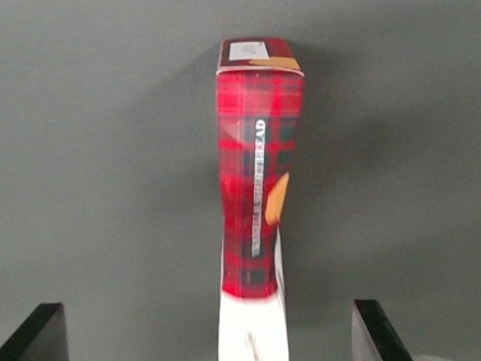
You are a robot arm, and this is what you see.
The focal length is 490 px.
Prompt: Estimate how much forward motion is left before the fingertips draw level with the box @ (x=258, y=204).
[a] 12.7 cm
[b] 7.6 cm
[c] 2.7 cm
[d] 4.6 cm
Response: b

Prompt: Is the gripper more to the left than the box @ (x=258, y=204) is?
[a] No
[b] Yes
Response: b

